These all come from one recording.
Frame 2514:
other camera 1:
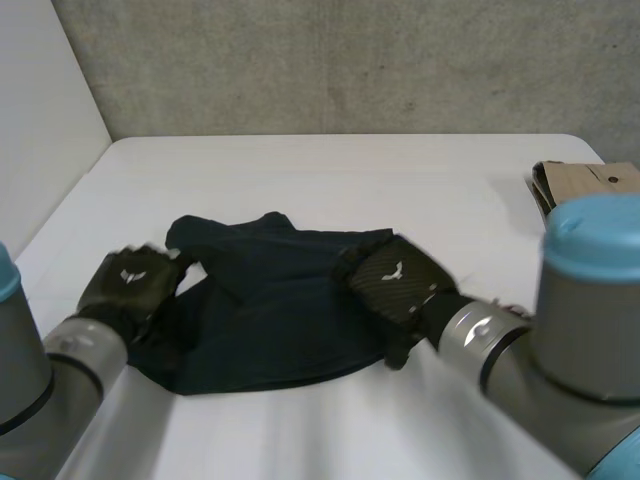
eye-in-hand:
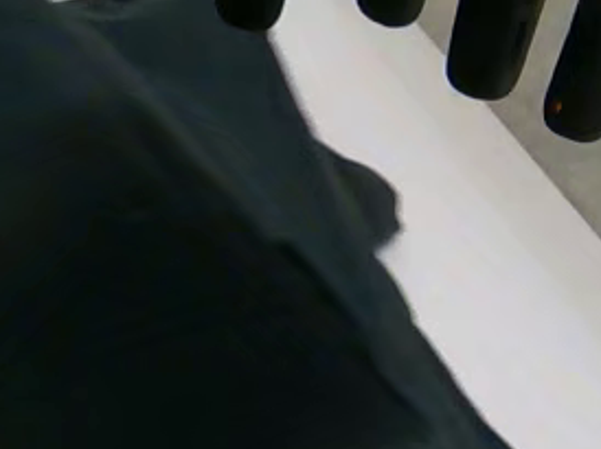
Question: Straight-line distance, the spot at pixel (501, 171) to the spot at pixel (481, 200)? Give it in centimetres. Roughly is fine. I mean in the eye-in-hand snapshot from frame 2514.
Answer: 10 cm.

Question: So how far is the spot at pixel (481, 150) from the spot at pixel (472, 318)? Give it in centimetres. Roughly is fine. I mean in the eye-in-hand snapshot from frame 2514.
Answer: 29 cm.

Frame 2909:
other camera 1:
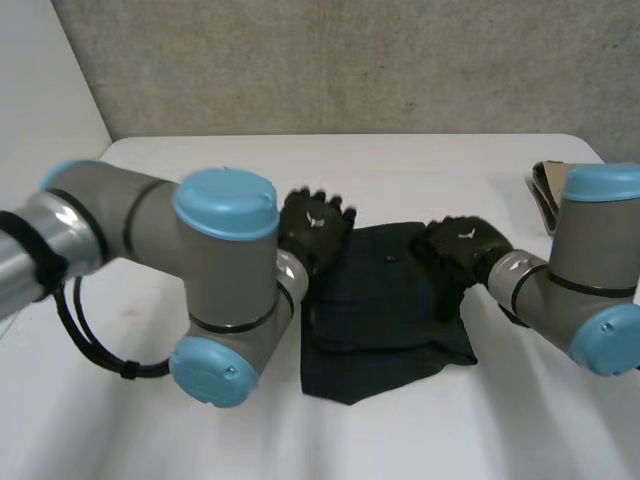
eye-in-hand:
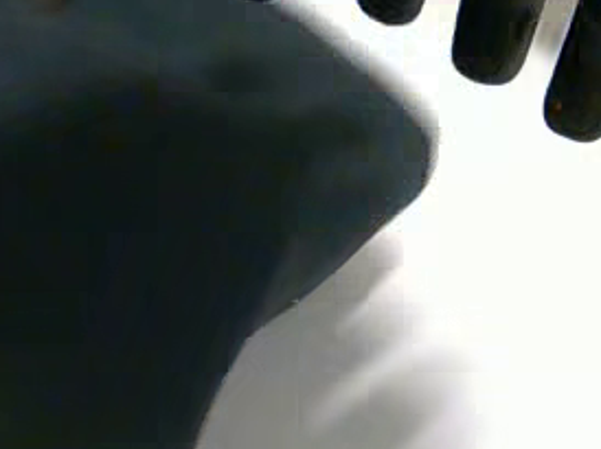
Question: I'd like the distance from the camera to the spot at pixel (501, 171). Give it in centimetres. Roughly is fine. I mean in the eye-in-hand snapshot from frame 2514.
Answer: 72 cm.

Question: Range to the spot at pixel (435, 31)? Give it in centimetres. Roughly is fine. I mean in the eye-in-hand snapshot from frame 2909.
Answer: 51 cm.

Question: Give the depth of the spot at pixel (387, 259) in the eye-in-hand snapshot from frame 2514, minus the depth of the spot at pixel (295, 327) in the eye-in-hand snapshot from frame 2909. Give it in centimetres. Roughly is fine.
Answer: 23 cm.

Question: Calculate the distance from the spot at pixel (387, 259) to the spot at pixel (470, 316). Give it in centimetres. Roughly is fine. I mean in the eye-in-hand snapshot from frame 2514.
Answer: 6 cm.

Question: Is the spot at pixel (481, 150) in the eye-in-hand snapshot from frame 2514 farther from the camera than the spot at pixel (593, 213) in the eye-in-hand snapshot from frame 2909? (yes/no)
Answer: Yes.

